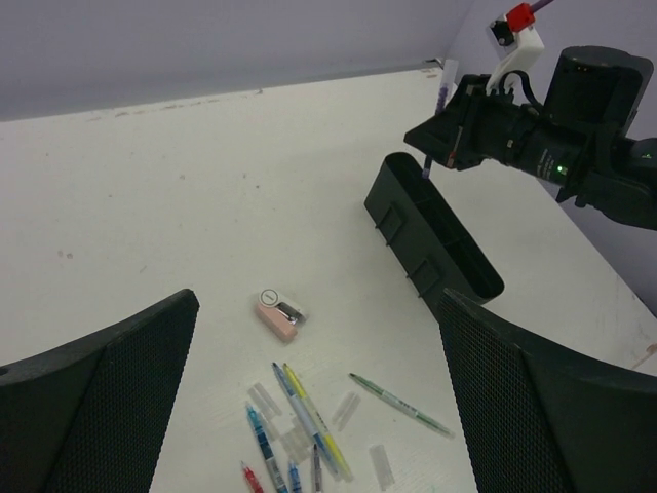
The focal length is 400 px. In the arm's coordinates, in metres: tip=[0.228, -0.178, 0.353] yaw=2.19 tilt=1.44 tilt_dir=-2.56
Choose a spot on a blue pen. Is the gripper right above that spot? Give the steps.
Blue pen: pixel (263, 442)
Going straight down, the gripper lands at: (249, 449)
Offset right in the image ≈ 0.015 m
Offset up in the image ≈ 0.007 m
Image right, in the arm's axes = (cos(yaw), sin(yaw)) = (cos(2.19), sin(2.19)) = (-0.580, 0.814)
Image up, in the arm's axes = (-sin(yaw), cos(yaw)) = (-0.814, -0.580)
Move = offset right · image right + offset up · image up = 0.015 · (-0.580, 0.814) + 0.007 · (-0.814, -0.580) = (-0.014, 0.008) m
Goal = tip + move = (0.228, -0.178) + (-0.014, 0.008) = (0.214, -0.170) m
Length of the move = √((-0.014)² + 0.008²) = 0.016 m
Lined up (within 0.02 m)? 0.016 < 0.02, so yes
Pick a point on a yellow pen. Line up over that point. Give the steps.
Yellow pen: pixel (306, 401)
Going straight down, the gripper lands at: (249, 449)
Offset right in the image ≈ 0.060 m
Offset up in the image ≈ 0.051 m
Image right, in the arm's axes = (cos(yaw), sin(yaw)) = (cos(2.19), sin(2.19)) = (-0.580, 0.814)
Image up, in the arm's axes = (-sin(yaw), cos(yaw)) = (-0.814, -0.580)
Move = offset right · image right + offset up · image up = 0.060 · (-0.580, 0.814) + 0.051 · (-0.814, -0.580) = (-0.076, 0.019) m
Goal = tip + move = (0.228, -0.178) + (-0.076, 0.019) = (0.152, -0.159) m
Length of the move = √((-0.076)² + 0.019²) = 0.078 m
Lined up before the move (within 0.02 m)? 0.078 ≥ 0.02, so no
